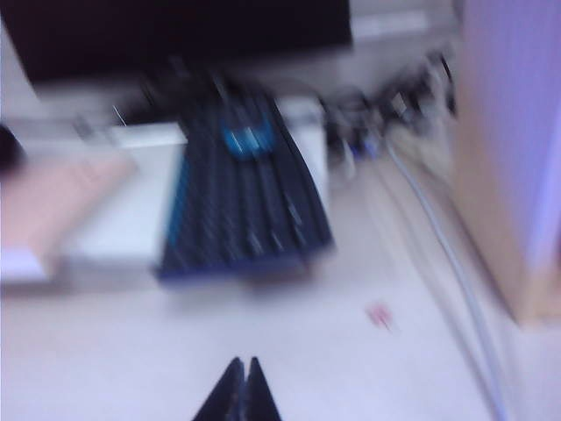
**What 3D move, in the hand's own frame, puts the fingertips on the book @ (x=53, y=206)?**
Left 0.256 m; down 0.148 m; forward 0.313 m.

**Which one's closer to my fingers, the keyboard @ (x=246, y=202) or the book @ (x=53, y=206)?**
The keyboard.

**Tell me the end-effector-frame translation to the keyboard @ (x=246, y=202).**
Left 0.033 m; down 0.108 m; forward 0.260 m.

